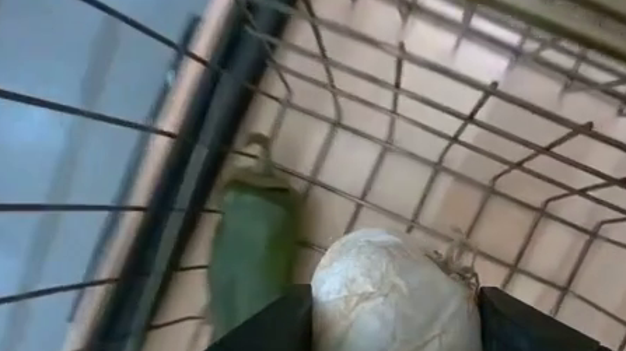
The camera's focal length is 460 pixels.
(1) Scanning the image like a line of Arabic text, which would you come to first, the green cucumber at (x=251, y=252) or the white garlic bulb at (x=395, y=326)?
a. the white garlic bulb
b. the green cucumber
Solution: a
(2) Would an on-camera flash light the green cucumber at (x=251, y=252) more strongly than the white garlic bulb at (x=395, y=326)?
a. no
b. yes
Solution: a
(3) If the picture were reflected across its vertical centre line, is the green cucumber at (x=251, y=252) then to the left or right of the white garlic bulb at (x=395, y=326)?
a. right
b. left
Solution: a
